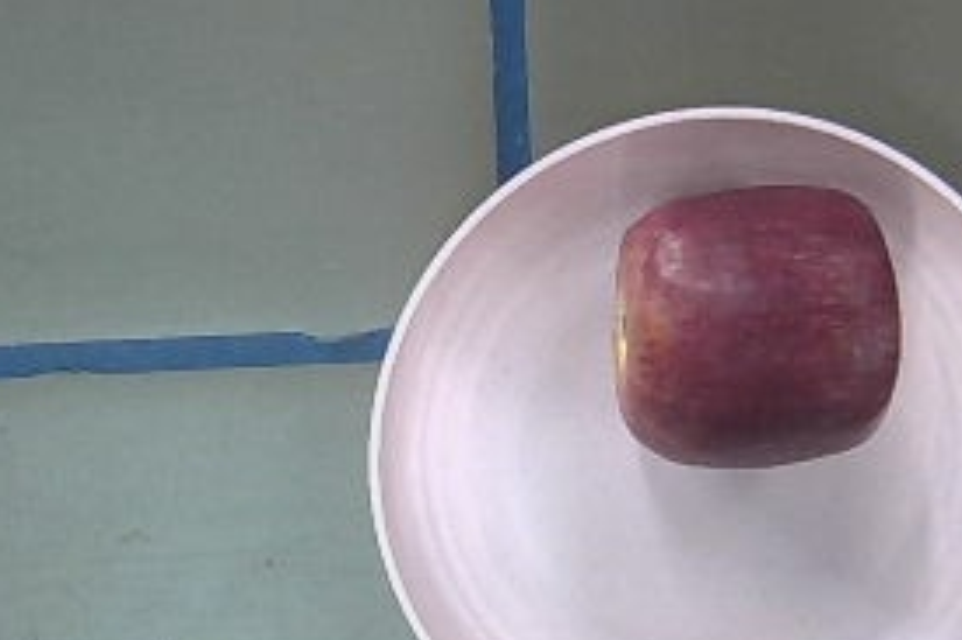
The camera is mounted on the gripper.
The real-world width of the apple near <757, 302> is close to 70 mm.
